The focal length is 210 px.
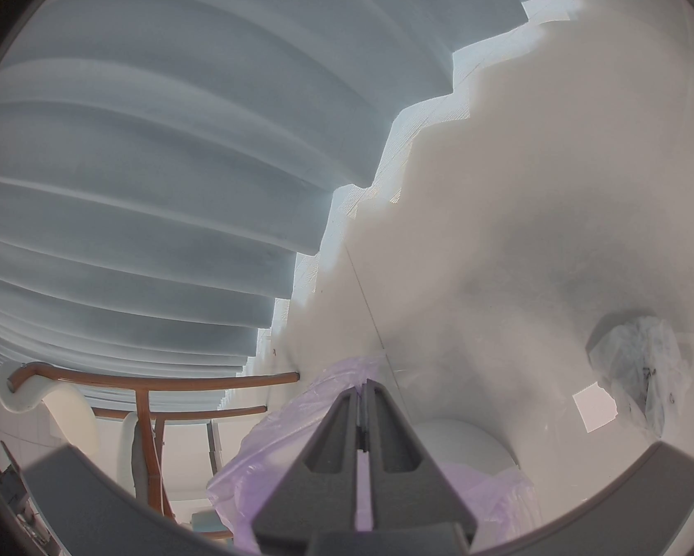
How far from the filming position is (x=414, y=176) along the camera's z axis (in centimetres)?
32.1

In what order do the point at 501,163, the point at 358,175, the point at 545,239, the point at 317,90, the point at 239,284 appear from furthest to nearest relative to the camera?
the point at 239,284 > the point at 358,175 > the point at 317,90 > the point at 501,163 > the point at 545,239

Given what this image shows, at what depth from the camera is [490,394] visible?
0.19 metres

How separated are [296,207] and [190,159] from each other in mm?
226

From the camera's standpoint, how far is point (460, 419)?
208 mm

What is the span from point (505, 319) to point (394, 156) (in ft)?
1.09

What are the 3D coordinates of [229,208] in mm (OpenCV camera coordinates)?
(-221, -130, 368)

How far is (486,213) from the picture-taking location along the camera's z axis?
0.22m

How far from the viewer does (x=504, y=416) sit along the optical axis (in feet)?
0.56

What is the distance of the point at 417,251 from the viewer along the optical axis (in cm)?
29.3

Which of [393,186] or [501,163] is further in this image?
[393,186]

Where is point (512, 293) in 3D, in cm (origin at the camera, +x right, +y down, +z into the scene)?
(17.4, 1.6, 18.7)

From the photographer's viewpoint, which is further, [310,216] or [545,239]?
[310,216]

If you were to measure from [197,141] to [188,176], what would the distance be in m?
0.06

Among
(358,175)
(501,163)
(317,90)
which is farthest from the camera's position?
(358,175)

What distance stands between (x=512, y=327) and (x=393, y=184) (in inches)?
11.48

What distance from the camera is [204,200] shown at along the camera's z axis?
344 millimetres

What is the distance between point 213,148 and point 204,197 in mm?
89

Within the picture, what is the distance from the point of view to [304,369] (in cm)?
51.6

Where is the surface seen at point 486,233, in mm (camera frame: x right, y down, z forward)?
(164, -53, 220)

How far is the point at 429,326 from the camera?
0.26m

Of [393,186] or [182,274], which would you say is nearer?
[393,186]

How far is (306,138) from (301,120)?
0.03m
